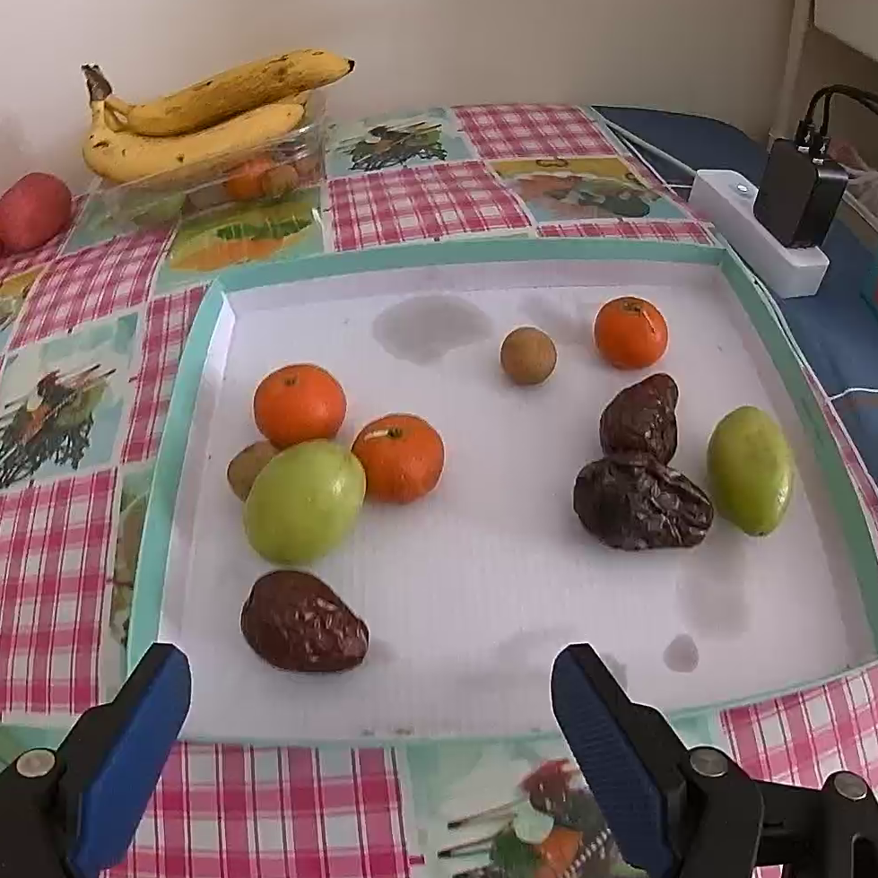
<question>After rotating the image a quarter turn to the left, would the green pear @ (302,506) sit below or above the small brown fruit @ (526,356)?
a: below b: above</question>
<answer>a</answer>
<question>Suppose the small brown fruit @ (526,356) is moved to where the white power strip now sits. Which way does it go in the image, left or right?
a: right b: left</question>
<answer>a</answer>
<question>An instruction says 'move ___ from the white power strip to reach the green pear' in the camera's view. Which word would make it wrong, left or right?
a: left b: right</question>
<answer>b</answer>
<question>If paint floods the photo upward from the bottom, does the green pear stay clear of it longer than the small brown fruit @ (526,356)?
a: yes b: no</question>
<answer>b</answer>
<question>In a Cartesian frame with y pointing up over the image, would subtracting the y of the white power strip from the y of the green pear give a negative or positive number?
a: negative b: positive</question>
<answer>a</answer>
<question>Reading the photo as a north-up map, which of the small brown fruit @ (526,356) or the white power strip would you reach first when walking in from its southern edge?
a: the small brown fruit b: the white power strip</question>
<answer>a</answer>
